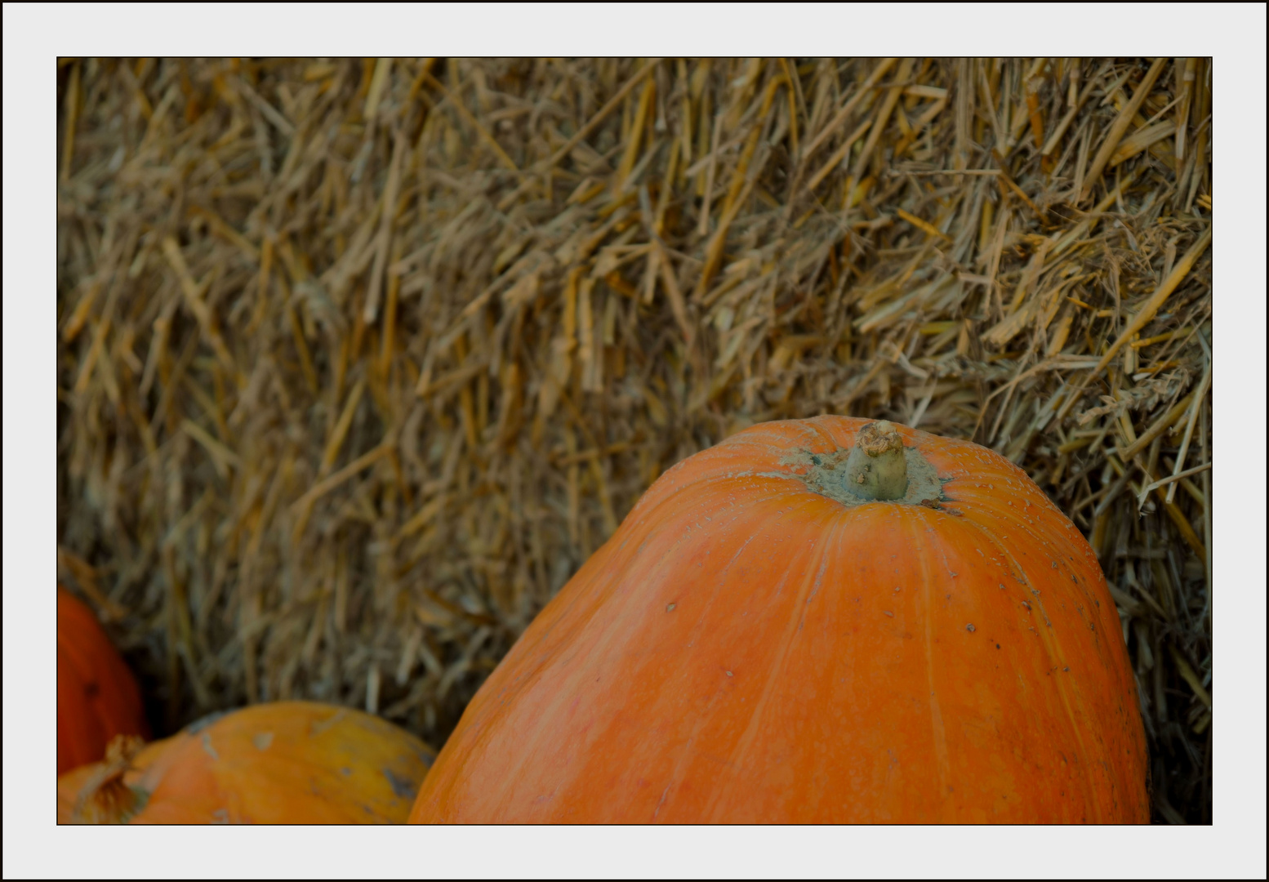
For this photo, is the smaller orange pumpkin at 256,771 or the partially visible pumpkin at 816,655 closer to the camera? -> the partially visible pumpkin
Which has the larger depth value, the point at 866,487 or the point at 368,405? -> the point at 368,405
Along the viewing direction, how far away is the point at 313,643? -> about 796mm
